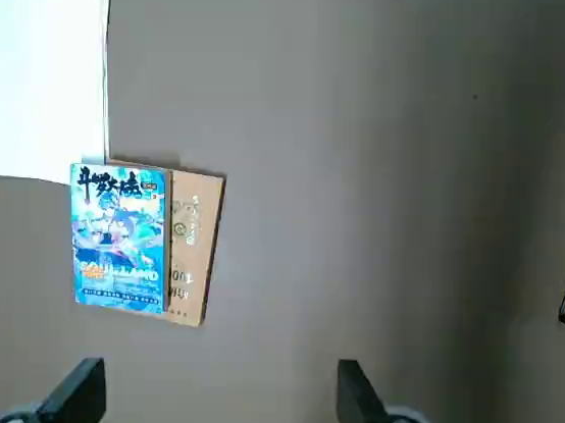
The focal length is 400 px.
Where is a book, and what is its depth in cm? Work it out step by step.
Location: (118, 203)
Edges: (118, 306), (120, 166)
Apparent size = √((120 - 118)² + (306 - 166)²) = 140 px
Actual size ≈ 21.0 cm
Distance = focal length · actual size / apparent size = 400 · 21.0 / 140 = 60.0 cm
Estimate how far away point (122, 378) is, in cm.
66.5
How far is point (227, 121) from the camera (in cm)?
54.9
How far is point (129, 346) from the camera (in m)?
0.649
